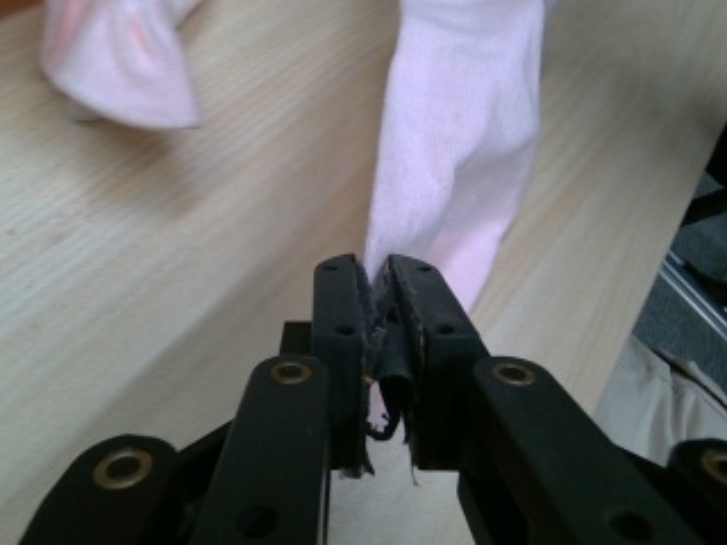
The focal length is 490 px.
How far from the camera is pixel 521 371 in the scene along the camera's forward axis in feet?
0.235

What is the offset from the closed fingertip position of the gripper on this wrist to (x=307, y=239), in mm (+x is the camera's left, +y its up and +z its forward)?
(18, 16, 29)

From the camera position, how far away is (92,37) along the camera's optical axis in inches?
4.21

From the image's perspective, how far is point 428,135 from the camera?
0.376 ft

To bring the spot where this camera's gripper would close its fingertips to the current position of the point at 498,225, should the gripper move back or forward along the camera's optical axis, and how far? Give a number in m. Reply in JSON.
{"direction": "forward", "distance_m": 0.033}

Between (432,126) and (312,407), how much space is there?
0.079 metres

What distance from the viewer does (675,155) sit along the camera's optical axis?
23.4 centimetres

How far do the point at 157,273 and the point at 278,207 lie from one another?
0.039m

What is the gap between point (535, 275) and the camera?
17.2 cm

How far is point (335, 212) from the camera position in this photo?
0.149m

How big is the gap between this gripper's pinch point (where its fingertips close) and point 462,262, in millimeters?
35

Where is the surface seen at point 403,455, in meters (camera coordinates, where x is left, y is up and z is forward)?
(-0.010, -0.048, 0.130)

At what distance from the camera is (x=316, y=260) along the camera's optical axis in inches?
5.55

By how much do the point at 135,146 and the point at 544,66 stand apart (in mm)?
174

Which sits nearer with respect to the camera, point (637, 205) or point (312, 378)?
point (312, 378)

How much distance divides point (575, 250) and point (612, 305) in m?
0.023

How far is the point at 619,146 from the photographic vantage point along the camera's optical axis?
0.219 m

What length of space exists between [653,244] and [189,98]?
18.2 cm

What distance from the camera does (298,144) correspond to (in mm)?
152

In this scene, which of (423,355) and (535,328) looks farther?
(535,328)

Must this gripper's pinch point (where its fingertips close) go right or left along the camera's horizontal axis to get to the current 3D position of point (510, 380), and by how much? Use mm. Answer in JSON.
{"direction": "right", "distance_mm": 18}

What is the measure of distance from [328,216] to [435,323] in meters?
0.076

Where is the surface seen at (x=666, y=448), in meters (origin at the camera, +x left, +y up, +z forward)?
(-0.144, -0.084, 0.243)

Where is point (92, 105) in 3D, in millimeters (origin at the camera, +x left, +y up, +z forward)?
(61, 37, 105)

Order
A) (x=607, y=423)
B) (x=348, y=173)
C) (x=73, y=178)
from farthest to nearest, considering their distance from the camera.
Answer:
(x=607, y=423) → (x=348, y=173) → (x=73, y=178)

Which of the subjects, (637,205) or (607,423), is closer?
(637,205)

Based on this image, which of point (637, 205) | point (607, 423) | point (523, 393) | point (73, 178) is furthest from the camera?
point (607, 423)
